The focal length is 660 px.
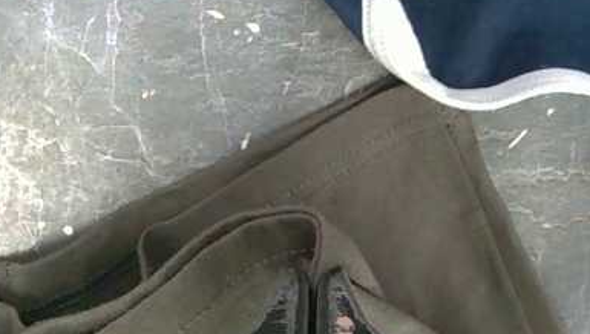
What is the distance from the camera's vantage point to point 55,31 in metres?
0.180

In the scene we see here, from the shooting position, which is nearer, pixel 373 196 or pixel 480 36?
pixel 480 36

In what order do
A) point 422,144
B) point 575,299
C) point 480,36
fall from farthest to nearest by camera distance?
point 575,299
point 422,144
point 480,36

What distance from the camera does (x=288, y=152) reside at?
193mm

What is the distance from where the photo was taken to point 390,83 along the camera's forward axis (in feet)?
0.622

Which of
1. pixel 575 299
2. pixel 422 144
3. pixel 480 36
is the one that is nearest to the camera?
pixel 480 36

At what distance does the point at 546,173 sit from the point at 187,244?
0.113 meters

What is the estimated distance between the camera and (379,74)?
194 mm

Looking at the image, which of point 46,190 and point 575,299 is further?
point 575,299

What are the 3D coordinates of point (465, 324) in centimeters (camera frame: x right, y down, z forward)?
(5.5, 5.1, 21.0)

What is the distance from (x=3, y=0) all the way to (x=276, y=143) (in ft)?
0.265

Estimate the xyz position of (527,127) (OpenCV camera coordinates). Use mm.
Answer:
(72, -12, 204)

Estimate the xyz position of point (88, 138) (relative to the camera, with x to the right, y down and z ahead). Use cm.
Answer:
(-5.7, -0.8, 18.6)

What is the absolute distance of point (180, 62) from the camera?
18.6cm

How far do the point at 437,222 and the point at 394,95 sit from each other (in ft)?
0.141

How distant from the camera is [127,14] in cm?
18.2

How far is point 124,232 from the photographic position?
0.190 metres

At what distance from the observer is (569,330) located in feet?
0.719

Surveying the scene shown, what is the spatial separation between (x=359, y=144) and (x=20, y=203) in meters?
0.097

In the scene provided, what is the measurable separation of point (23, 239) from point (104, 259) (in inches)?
0.90

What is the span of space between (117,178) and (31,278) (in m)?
0.037

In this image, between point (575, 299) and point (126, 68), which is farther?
point (575, 299)

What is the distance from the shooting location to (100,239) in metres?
0.189
